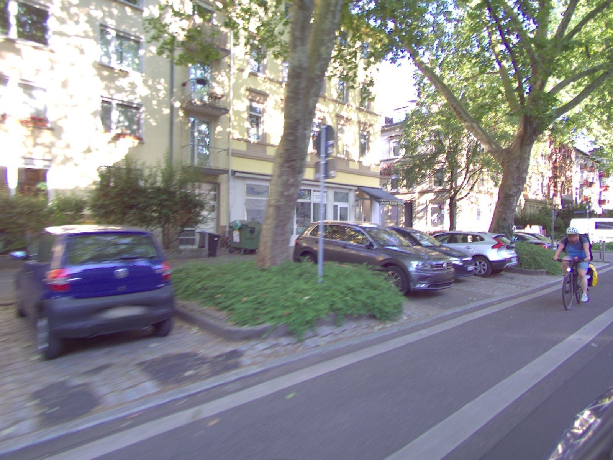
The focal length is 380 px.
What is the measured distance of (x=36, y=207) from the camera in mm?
10493

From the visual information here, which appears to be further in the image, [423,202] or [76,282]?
[423,202]

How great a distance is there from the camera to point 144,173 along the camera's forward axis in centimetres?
1309

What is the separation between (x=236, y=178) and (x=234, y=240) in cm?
425

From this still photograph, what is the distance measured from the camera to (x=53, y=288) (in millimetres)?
4212

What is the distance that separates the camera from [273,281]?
6.43m

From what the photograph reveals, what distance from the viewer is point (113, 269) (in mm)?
4561

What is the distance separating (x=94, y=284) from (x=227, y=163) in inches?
602

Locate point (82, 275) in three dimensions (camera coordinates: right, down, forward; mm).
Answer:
(-2641, 518, 4338)

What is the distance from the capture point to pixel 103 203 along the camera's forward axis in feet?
37.8

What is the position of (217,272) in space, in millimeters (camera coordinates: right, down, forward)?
(-1761, 808, 7435)

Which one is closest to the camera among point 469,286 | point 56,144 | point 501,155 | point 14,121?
point 469,286

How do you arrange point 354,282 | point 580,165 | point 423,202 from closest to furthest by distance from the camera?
1. point 354,282
2. point 423,202
3. point 580,165

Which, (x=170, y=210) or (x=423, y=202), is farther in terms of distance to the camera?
(x=423, y=202)

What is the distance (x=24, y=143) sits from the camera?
1312cm

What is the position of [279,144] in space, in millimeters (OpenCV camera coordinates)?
(-522, -1563, 7198)

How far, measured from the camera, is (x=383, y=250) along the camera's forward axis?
9153 millimetres

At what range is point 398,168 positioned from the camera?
4315 cm

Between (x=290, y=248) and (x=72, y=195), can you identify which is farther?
(x=72, y=195)

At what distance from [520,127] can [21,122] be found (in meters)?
19.2

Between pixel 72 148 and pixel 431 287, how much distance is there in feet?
45.1

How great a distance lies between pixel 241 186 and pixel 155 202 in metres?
7.33

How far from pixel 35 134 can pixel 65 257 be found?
12.1m
